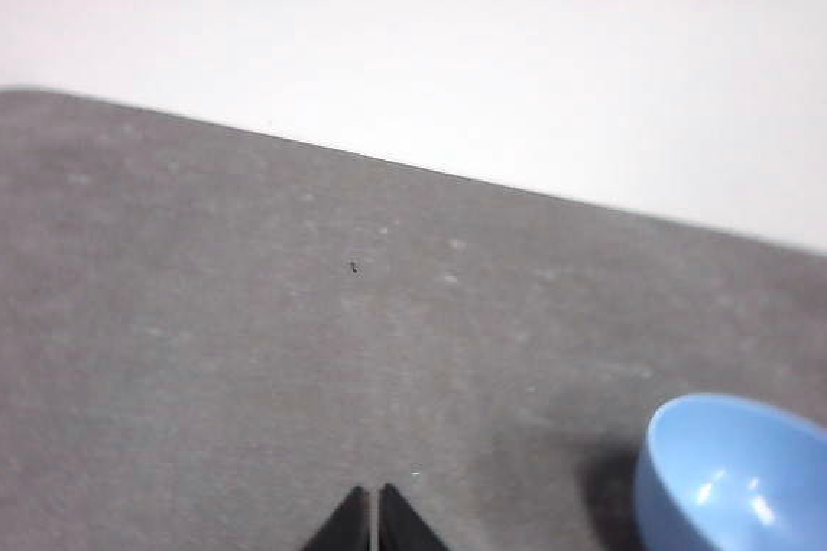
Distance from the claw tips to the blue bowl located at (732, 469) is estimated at 0.27 m.
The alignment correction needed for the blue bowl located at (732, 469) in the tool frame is 0.18 m right and 0.10 m down.
